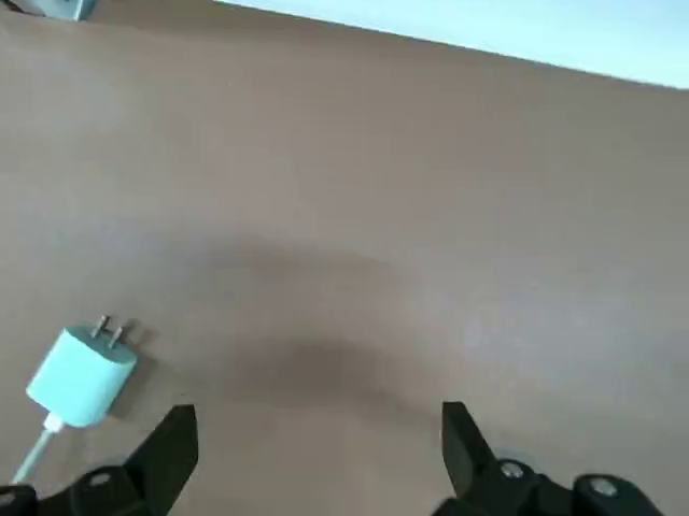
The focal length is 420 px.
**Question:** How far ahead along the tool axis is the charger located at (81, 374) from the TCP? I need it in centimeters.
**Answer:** 8.0

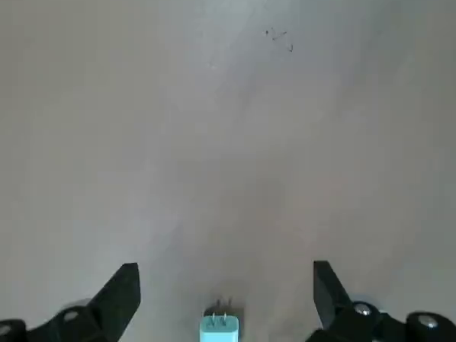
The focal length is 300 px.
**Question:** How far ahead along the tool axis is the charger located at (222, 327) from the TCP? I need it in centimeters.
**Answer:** 15.0

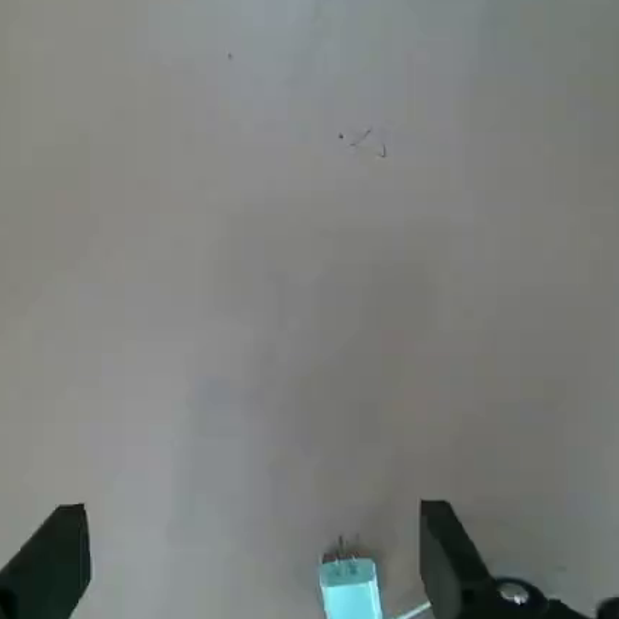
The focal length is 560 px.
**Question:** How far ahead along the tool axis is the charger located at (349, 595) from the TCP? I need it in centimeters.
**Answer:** 23.4

